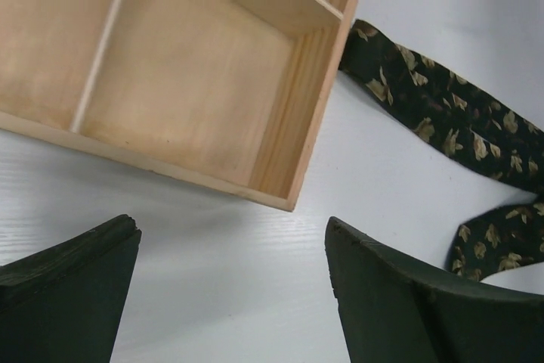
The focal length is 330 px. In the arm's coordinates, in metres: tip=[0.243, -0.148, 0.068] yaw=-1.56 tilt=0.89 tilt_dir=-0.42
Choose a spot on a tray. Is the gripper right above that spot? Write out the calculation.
Tray: pixel (174, 86)
Spot straight below the gripper: (188, 203)
Error right in the image ≈ -0.008 m
Error up in the image ≈ 0.069 m
Image right, in the arm's axes = (cos(yaw), sin(yaw)) = (cos(-1.56), sin(-1.56)) = (0.011, -1.000)
Image up, in the arm's axes = (-sin(yaw), cos(yaw)) = (1.000, 0.011)
Move = error right × image right + error up × image up = -0.008 × (0.011, -1.000) + 0.069 × (1.000, 0.011) = (0.069, 0.009) m
New position = tip + move = (0.243, -0.148) + (0.069, 0.009) = (0.312, -0.139) m
Length of the move = √(0.069² + 0.009²) = 0.070 m
Lined up (within 0.02 m)? 0.070 ≥ 0.02, so no
